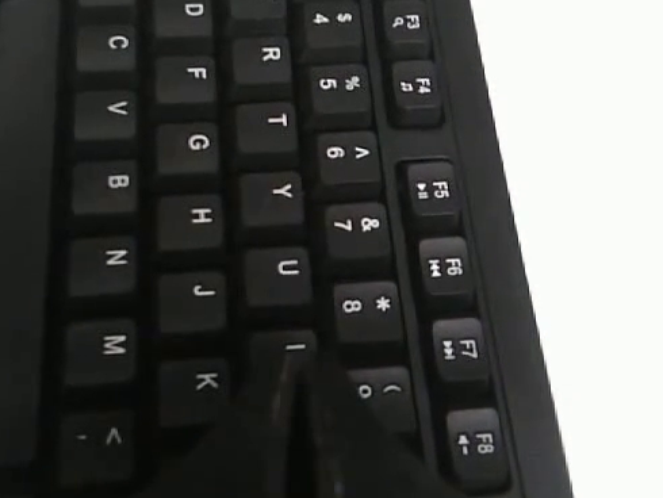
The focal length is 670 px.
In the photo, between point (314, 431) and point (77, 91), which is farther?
point (77, 91)

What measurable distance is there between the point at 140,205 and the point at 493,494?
0.097 m

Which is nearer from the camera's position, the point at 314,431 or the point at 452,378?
the point at 314,431

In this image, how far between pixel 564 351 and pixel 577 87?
0.253 feet

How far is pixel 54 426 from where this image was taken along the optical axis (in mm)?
131

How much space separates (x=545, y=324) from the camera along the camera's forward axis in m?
0.171

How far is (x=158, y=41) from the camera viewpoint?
0.164 m

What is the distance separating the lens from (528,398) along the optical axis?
0.146 metres

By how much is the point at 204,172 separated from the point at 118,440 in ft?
0.203

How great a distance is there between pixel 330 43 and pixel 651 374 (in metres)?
0.114

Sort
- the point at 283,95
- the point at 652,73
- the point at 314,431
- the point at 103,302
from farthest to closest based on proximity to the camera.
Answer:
the point at 652,73
the point at 283,95
the point at 103,302
the point at 314,431

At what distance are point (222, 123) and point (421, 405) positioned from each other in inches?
3.14

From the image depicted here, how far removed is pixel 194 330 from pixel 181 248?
0.019 metres

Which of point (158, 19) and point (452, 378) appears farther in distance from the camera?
point (158, 19)

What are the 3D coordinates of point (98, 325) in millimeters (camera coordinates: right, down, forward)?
(-49, 16, 138)

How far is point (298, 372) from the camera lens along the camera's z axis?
0.348 feet

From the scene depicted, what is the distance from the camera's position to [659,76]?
0.664 feet

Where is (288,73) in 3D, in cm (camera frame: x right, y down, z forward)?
(-1.1, -4.3, 16.5)

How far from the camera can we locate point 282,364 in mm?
109

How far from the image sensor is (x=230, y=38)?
0.168m

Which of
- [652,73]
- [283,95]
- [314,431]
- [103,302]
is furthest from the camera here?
[652,73]

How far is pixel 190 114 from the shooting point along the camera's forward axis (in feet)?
0.523

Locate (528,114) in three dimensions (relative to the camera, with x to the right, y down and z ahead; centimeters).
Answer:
(5.4, -3.7, 19.0)
